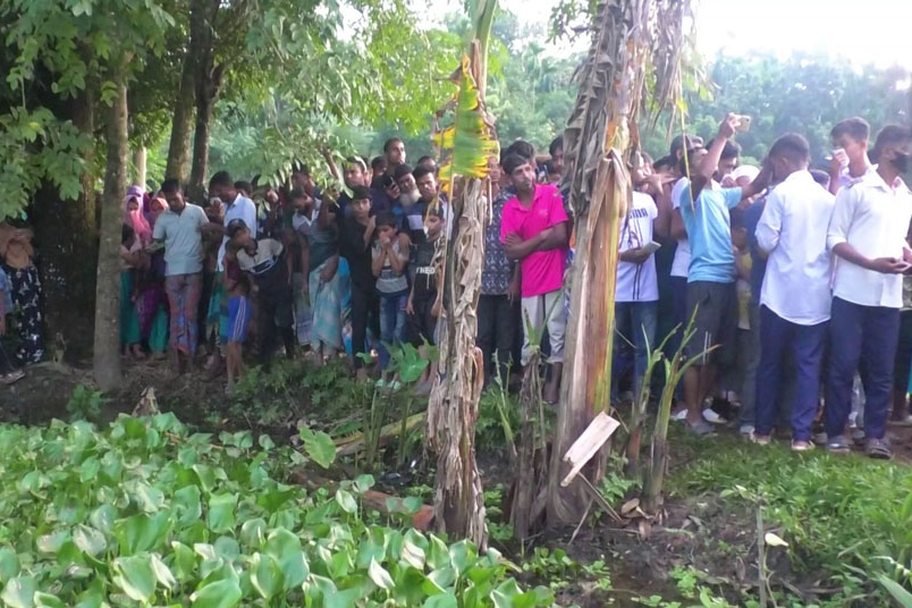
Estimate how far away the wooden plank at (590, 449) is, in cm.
443.4
